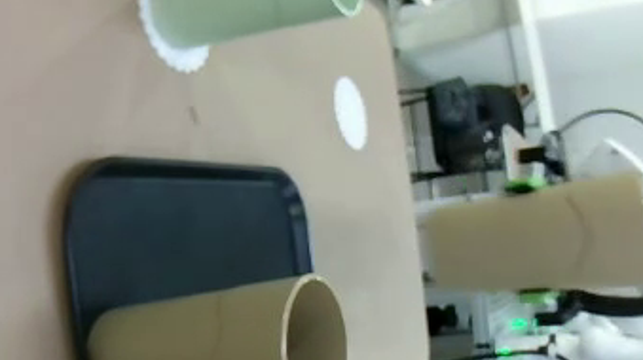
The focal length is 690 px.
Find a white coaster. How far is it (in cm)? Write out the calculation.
Pixel: (349, 101)
Edges: (339, 80), (361, 146)
Size in the image = sqrt((361 - 339)^2 + (146 - 80)^2) = 70 px
True size ≈ 9.4 cm
Depth = focal length * true size / size in the image = 690 * 9.4 / 70 = 92.7 cm
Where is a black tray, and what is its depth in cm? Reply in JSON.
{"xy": [154, 228], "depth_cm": 52.6}
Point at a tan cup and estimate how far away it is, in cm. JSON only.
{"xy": [257, 351], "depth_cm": 36.5}
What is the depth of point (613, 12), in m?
3.123
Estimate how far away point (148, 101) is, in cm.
53.4
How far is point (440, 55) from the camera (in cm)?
358.8
